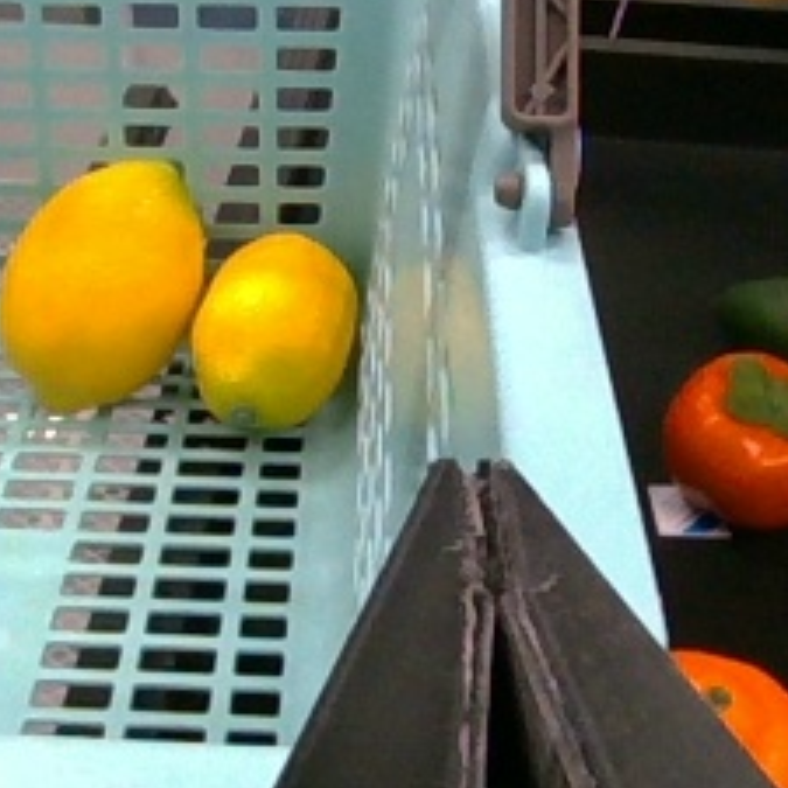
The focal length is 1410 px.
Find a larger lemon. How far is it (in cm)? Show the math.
Position in the image: (106, 267)
Edge pixels: (101, 169), (101, 404)
Apparent size = 404 - 169 = 235 px
True size: about 8.0 cm
Depth = focal length * true size / apparent size = 1410 * 8.0 / 235 = 48.0 cm
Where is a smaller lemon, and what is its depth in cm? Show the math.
Position in the image: (278, 320)
Edge pixels: (241, 428), (306, 235)
Apparent size = sqrt((306 - 241)^2 + (428 - 235)^2) = 204 px
True size: about 7.2 cm
Depth = focal length * true size / apparent size = 1410 * 7.2 / 204 = 49.8 cm
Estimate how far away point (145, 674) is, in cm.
39.5
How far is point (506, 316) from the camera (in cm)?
23.1
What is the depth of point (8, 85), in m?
0.50
